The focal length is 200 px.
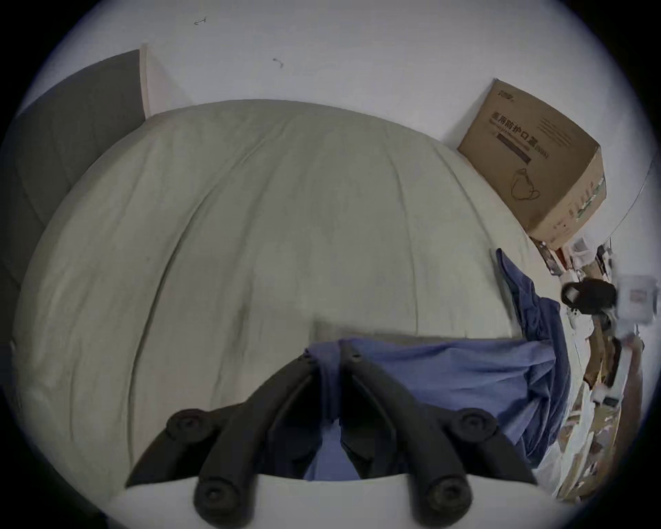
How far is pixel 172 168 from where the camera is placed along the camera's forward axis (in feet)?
0.775

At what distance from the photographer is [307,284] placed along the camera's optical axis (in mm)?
181

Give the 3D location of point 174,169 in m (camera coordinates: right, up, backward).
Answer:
(-0.264, 0.161, -0.235)

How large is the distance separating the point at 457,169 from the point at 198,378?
78.7cm

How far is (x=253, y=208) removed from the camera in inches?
8.63

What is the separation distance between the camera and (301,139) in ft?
1.156

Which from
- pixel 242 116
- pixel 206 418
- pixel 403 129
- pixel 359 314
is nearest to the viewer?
pixel 206 418

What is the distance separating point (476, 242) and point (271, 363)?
0.372 meters

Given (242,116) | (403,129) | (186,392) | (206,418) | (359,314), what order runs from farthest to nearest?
(403,129)
(242,116)
(359,314)
(186,392)
(206,418)

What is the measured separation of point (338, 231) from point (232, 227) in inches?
4.78

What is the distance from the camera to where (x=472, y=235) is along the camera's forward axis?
305mm

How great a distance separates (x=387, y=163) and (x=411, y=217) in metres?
0.170

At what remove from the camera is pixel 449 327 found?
0.618ft

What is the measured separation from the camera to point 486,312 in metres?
0.212

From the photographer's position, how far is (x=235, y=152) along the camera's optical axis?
285 millimetres

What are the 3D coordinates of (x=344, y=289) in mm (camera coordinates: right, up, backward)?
(13, -23, -187)

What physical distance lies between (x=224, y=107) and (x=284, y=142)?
1.352 feet

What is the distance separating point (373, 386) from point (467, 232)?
1.147 feet

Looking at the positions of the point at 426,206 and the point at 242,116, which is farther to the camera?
the point at 242,116

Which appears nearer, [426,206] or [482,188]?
[426,206]

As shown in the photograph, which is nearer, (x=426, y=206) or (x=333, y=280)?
(x=333, y=280)

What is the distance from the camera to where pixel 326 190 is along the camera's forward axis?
0.267m

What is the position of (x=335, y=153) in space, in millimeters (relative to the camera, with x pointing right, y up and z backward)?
(9, 218, -341)
